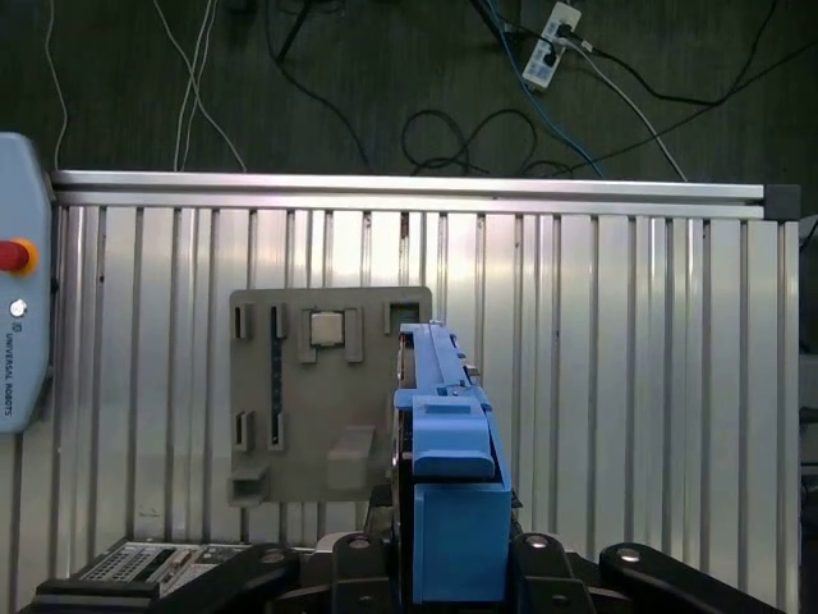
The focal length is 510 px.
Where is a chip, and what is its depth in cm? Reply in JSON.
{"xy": [329, 328], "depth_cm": 51.2}
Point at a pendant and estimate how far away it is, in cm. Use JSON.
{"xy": [19, 321], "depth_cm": 49.2}
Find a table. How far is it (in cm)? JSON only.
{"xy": [614, 385], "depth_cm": 52.8}
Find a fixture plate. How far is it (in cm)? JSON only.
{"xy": [275, 424], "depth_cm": 50.2}
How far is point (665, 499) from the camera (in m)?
0.53
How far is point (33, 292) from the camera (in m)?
0.49
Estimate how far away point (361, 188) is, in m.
0.53
